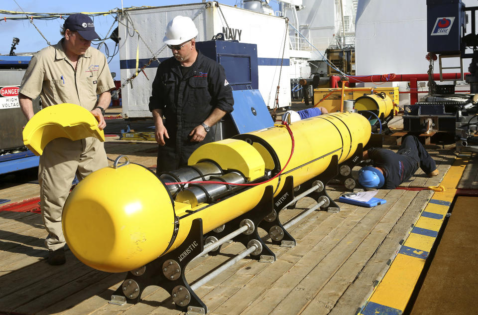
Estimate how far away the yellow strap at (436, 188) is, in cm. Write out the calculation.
Edges: (429, 189), (444, 187)
Real size: about 18.5 cm
Size in pixels = sqrt((444 - 429)^2 + (189 - 187)^2) = 15 px
Focal length: about 470 px
Depth = focal length * real size / size in pixels = 470 * 18.5 / 15 = 579.7 cm
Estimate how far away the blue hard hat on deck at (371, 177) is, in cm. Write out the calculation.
Edges: (357, 178), (384, 178)
Real size: about 32.7 cm
Size in pixels = 384 - 357 = 27 px
Depth = focal length * real size / size in pixels = 470 * 32.7 / 27 = 569.2 cm
